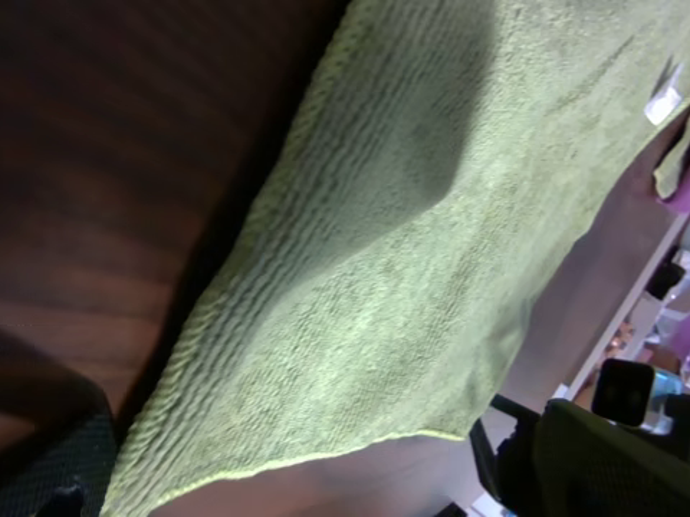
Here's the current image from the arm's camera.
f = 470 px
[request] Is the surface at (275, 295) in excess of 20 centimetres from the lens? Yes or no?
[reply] No
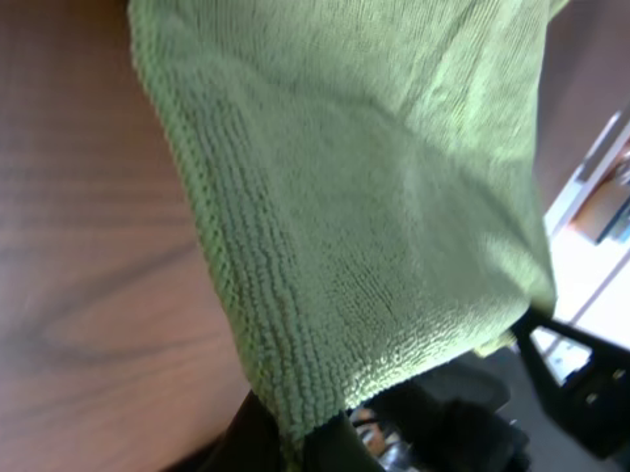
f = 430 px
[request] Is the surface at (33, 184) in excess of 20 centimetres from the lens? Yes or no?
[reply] No
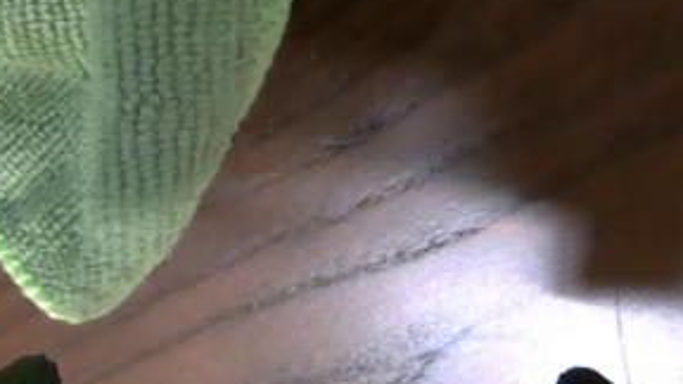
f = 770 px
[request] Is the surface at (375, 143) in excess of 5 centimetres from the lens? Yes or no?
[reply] Yes
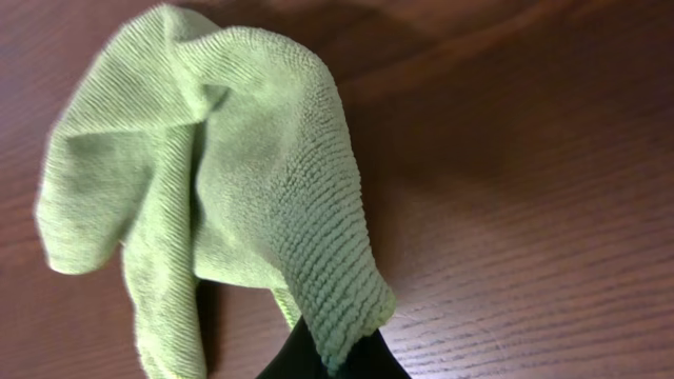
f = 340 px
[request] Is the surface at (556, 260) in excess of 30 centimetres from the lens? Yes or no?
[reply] No
